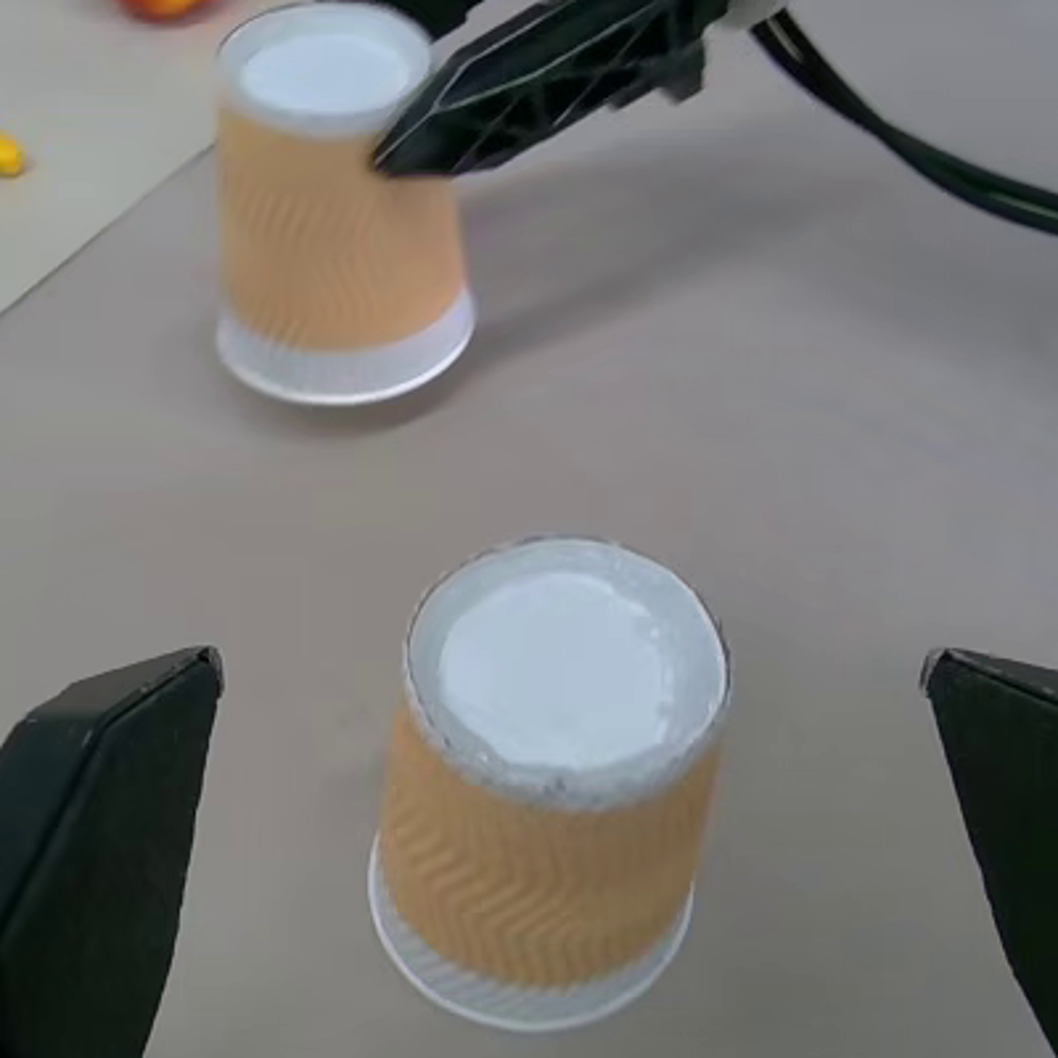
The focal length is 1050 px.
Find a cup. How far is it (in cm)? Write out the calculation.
Position in the image: (350, 305)
Endpoints: (220, 202), (456, 202)
Size in the image = 456 − 220 = 236 px
Physical size ≈ 6.2 cm
Distance = focal length × physical size ÷ size in the image = 1050 × 6.2 ÷ 236 = 27.6 cm
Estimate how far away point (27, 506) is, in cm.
29.6
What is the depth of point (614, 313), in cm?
35.2
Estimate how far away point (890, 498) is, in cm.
30.0
